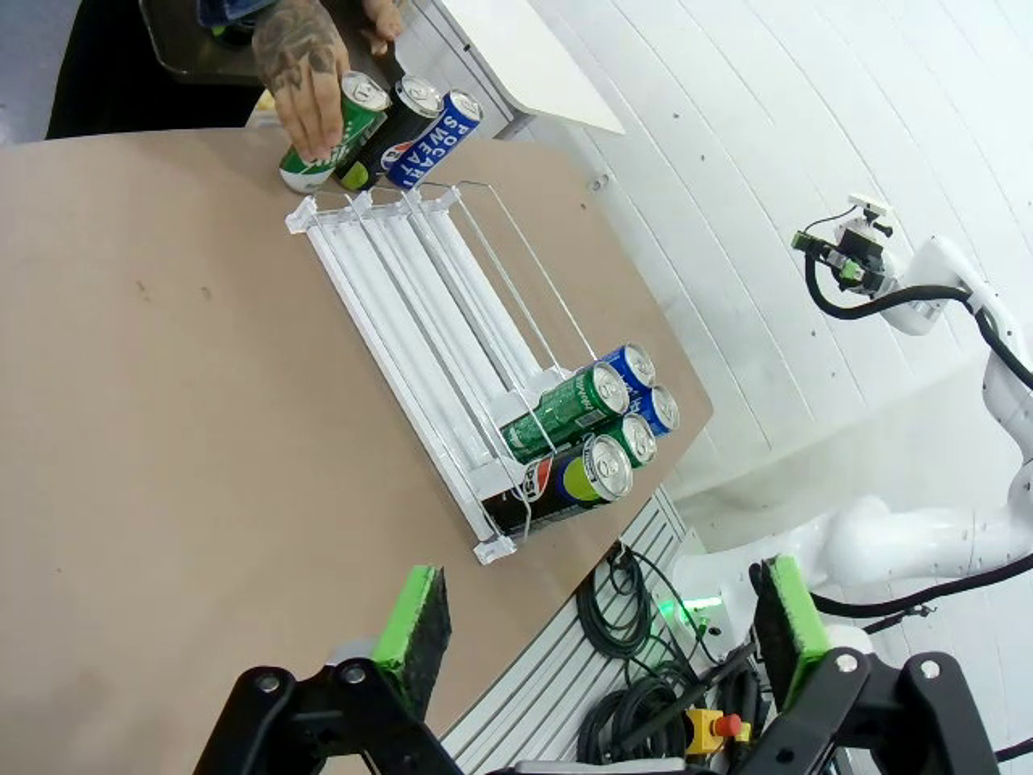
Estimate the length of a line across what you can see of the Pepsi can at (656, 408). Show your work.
True span: about 4.7 cm
Opposite edges: (643, 395), (675, 427)
Span in the image = sqrt((675 - 643)^2 + (427 - 395)^2) = 45 px
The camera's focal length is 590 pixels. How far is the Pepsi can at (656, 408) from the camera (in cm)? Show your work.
Depth = focal length * true span / span in the image = 590 * 4.7 / 45 = 61.6 cm
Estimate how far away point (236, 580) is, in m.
0.356
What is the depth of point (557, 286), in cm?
82.7
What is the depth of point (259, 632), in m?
0.352
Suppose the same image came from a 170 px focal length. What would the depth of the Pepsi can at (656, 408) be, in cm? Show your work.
Depth = focal length * true span / span in the image = 170 * 4.7 / 45 = 17.8 cm
